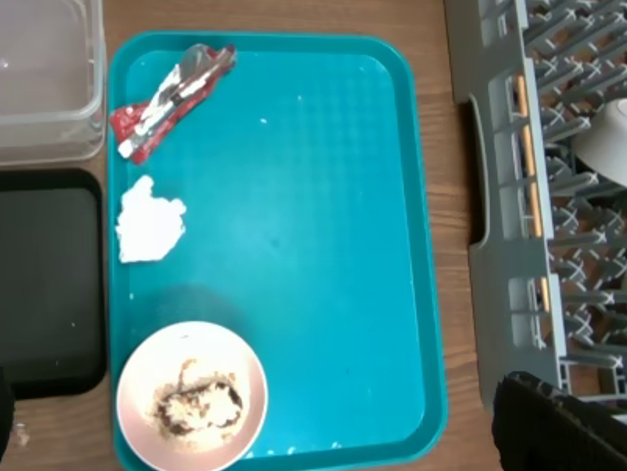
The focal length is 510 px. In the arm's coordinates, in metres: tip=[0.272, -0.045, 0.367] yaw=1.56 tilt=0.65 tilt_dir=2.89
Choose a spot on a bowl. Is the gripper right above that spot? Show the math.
Bowl: pixel (186, 343)
Going straight down, the gripper lands at: (182, 322)
Offset right in the image ≈ 0.005 m
Offset up in the image ≈ -0.019 m
Image right, in the arm's axes = (cos(yaw), sin(yaw)) = (cos(1.56), sin(1.56)) = (0.011, 1.000)
Image up, in the arm's axes = (-sin(yaw), cos(yaw)) = (-1.000, 0.011)
Move = offset right · image right + offset up · image up = 0.005 · (0.011, 1.000) + (-0.019) · (-1.000, 0.011) = (0.019, 0.005) m
Target = tip + move = (0.272, -0.045) + (0.019, 0.005) = (0.291, -0.040) m
Length of the move = √(0.019² + 0.005²) = 0.01965 m
Lined up (within 0.02 m)? 0.01965 < 0.02, so yes
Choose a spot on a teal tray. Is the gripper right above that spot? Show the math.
Teal tray: pixel (297, 265)
Going straight down, the gripper lands at: (182, 322)
Offset right in the image ≈ 0.108 m
Offset up in the image ≈ 0.051 m
Image right, in the arm's axes = (cos(yaw), sin(yaw)) = (cos(1.56), sin(1.56)) = (0.011, 1.000)
Image up, in the arm's axes = (-sin(yaw), cos(yaw)) = (-1.000, 0.011)
Move = offset right · image right + offset up · image up = 0.108 · (0.011, 1.000) + 0.051 · (-1.000, 0.011) = (-0.050, 0.109) m
Target = tip + move = (0.272, -0.045) + (-0.050, 0.109) = (0.222, 0.064) m
Length of the move = √((-0.050)² + 0.109²) = 0.120 m
Lined up (within 0.02 m)? 0.120 ≥ 0.02, so no
